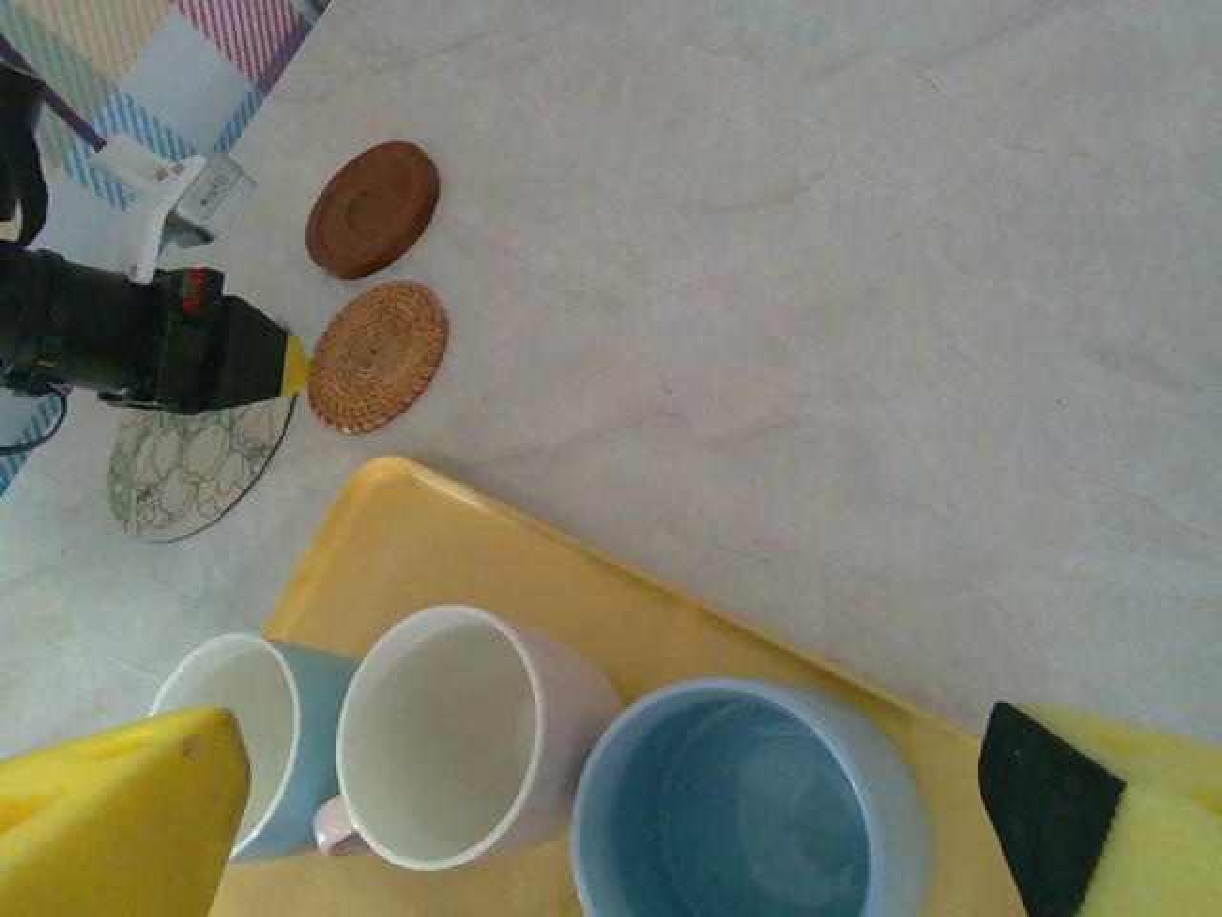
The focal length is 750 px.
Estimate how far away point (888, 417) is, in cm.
32.3
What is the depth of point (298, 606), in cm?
42.1
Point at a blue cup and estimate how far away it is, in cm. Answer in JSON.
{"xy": [736, 797], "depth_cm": 28.6}
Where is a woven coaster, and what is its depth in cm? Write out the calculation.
Location: (379, 352)
Edge pixels: (317, 416), (435, 299)
Apparent size = √((435 - 317)² + (416 - 299)²) = 166 px
Physical size ≈ 10.6 cm
Distance = focal length × physical size / apparent size = 750 × 10.6 / 166 = 47.9 cm
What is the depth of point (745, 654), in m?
0.307
